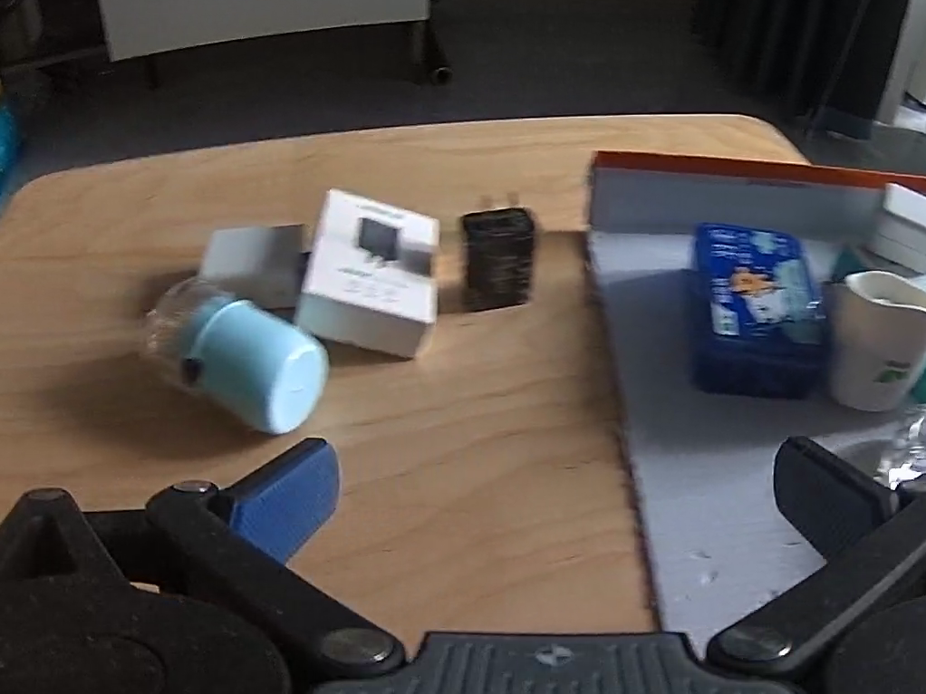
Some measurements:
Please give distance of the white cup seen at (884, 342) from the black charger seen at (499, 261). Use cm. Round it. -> 18
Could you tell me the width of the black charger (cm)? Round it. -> 3
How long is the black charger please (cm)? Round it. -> 5
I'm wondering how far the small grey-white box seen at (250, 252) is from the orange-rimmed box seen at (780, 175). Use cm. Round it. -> 29
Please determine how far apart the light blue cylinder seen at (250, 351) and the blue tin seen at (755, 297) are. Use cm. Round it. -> 22
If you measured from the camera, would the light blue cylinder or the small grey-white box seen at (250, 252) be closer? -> light blue cylinder
